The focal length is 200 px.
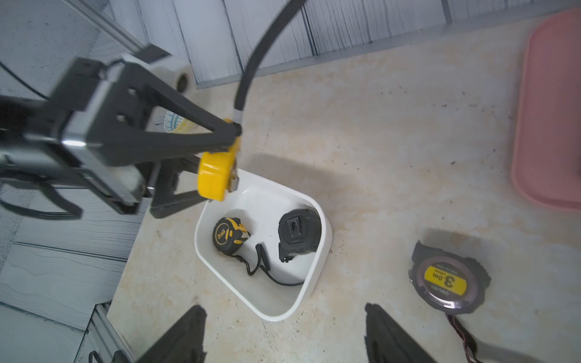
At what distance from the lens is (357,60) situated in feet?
1.22

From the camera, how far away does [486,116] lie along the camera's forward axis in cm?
25.4

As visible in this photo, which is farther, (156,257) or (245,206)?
(156,257)

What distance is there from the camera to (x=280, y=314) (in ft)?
0.87

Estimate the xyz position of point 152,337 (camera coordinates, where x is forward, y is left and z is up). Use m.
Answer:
(0.462, 0.303, -0.306)

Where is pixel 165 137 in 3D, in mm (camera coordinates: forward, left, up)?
(114, 68, 29)

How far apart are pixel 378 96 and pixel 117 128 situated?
350 mm

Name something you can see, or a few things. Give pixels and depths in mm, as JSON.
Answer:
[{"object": "yellow tape measure", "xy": [214, 176], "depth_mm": 138}]

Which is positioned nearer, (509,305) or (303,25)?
(509,305)

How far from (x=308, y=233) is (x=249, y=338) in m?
0.20

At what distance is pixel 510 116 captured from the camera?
243 millimetres

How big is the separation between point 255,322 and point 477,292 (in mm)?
301

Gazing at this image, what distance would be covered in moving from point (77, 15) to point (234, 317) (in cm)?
75.7

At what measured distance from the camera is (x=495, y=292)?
21.2 cm

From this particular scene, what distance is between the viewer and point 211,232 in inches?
15.47

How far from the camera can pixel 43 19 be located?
0.46 meters

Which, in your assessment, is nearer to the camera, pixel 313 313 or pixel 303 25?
pixel 313 313

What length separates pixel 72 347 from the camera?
0.61m
